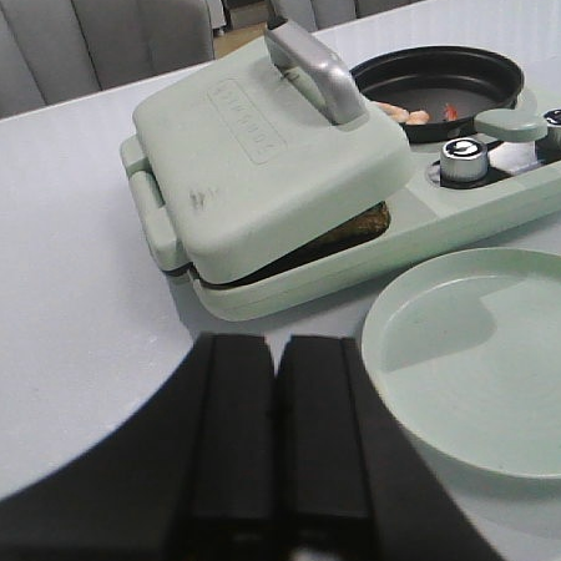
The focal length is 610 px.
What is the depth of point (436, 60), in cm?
61.4
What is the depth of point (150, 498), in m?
0.068
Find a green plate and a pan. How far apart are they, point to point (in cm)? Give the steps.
Green plate: at (529, 364), depth ≈ 38.3 cm
Pan: at (456, 82), depth ≈ 59.8 cm
Difference in the image plane ≈ 23.2 cm
Depth difference = 59.8 - 38.3 = 21.5 cm
Distance = √(difference in the image plane² + depth difference²) = √(23.2² + 21.5²) = 31.6 cm
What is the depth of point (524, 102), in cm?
53.8
